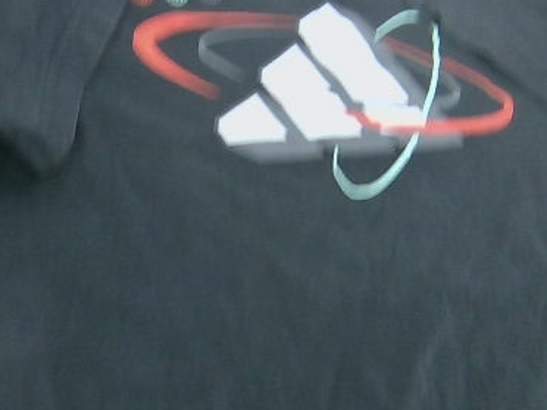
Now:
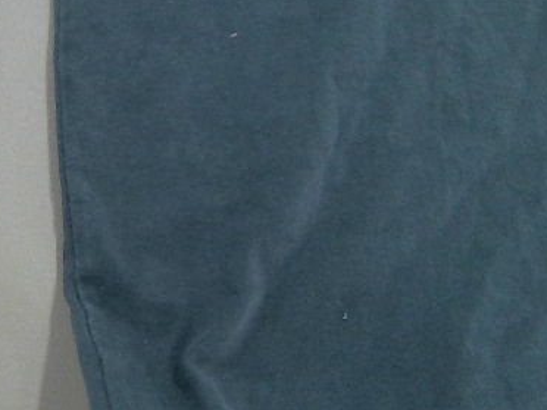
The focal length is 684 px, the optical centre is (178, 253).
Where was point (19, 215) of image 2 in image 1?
out of view
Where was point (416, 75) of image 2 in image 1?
out of view
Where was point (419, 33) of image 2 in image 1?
out of view
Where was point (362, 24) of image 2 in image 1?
out of view
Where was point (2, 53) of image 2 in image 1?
out of view
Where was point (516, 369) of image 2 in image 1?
out of view
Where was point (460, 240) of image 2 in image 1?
out of view
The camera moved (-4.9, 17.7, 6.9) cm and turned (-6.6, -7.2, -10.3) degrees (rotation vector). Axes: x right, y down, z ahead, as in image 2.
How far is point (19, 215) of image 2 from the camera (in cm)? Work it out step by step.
Same point in image 1: out of view, so can't triangulate
Depth by eye ≈ 21.3 cm
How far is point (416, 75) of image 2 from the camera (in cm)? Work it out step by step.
Same point in image 1: out of view, so can't triangulate
Depth by eye ≈ 24.9 cm
